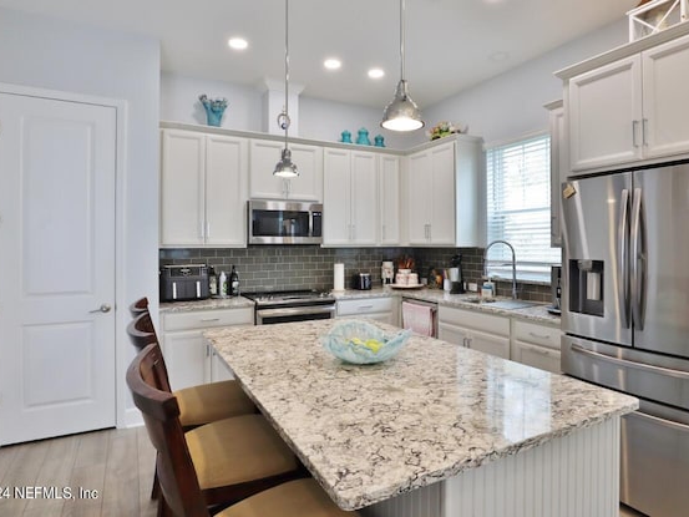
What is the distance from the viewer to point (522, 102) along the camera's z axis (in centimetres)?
378

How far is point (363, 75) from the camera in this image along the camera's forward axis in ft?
13.3

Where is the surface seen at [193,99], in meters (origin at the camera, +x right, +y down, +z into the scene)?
(-1.40, -1.49, 4.15)

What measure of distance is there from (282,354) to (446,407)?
2.82 ft

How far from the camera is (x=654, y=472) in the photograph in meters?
2.11

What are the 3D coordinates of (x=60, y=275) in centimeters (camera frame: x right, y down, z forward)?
(-202, 12, 320)

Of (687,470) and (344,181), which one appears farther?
(344,181)

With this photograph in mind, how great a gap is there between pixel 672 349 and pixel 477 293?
218 centimetres

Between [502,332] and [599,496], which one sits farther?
[502,332]

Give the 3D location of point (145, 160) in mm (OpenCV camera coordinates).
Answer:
(-1524, -756, 3419)

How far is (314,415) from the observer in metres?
1.19

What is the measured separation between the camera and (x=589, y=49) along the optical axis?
3.22m

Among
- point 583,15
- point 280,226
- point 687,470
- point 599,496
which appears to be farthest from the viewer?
point 280,226

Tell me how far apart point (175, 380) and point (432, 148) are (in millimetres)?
3131

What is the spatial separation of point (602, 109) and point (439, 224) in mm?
1993

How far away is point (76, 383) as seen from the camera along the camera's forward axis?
10.6 feet

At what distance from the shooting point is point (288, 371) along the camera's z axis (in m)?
1.62

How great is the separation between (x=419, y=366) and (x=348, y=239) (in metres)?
2.91

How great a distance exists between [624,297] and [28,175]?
3815 millimetres

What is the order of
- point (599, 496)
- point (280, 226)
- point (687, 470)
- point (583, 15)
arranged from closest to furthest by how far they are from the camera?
1. point (599, 496)
2. point (687, 470)
3. point (583, 15)
4. point (280, 226)

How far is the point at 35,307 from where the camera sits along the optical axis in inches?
124

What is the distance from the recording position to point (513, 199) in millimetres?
3903
